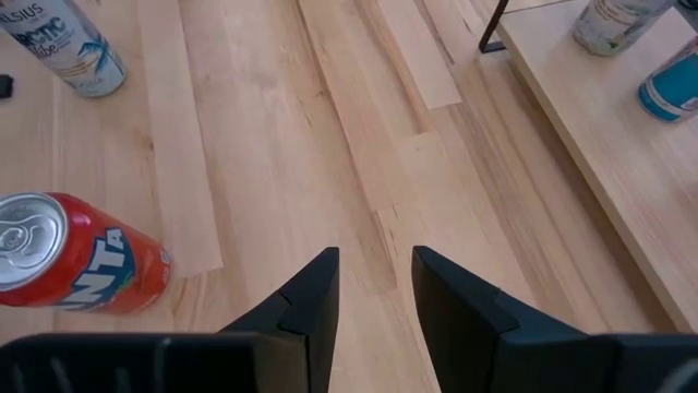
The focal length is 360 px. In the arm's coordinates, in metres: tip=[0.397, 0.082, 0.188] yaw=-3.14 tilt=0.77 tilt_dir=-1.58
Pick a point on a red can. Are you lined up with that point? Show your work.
Red can: at (81, 263)
Going straight down, the gripper lands at: (356, 317)
Gap right in the picture ≈ -0.157 m
Gap up in the picture ≈ 0.017 m
Picture right, in the arm's axes = (cos(yaw), sin(yaw)) = (cos(-3.14), sin(-3.14)) = (-1.000, -0.002)
Picture up, in the arm's axes = (-sin(yaw), cos(yaw)) = (0.002, -1.000)
Move = gap right × picture right + gap up × picture up = -0.157 × (-1.000, -0.002) + 0.017 × (0.002, -1.000) = (0.157, -0.017) m
Target = tip + move = (0.397, 0.082) + (0.157, -0.017) = (0.554, 0.065) m
Length of the move = √(0.157² + (-0.017)²) = 0.158 m
Lined up (within 0.02 m)? 0.158 ≥ 0.02, so no
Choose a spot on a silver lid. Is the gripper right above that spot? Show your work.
Silver lid: at (33, 213)
Going straight down, the gripper lands at: (356, 317)
Gap right in the picture ≈ -0.180 m
Gap up in the picture ≈ 0.041 m
Picture right, in the arm's axes = (cos(yaw), sin(yaw)) = (cos(-3.14), sin(-3.14)) = (-1.000, -0.002)
Picture up, in the arm's axes = (-sin(yaw), cos(yaw)) = (0.002, -1.000)
Move = gap right × picture right + gap up × picture up = -0.180 × (-1.000, -0.002) + 0.041 × (0.002, -1.000) = (0.180, -0.041) m
Target = tip + move = (0.397, 0.082) + (0.180, -0.041) = (0.577, 0.041) m
Length of the move = √(0.180² + (-0.041)²) = 0.185 m
Lined up (within 0.02 m)? 0.185 ≥ 0.02, so no
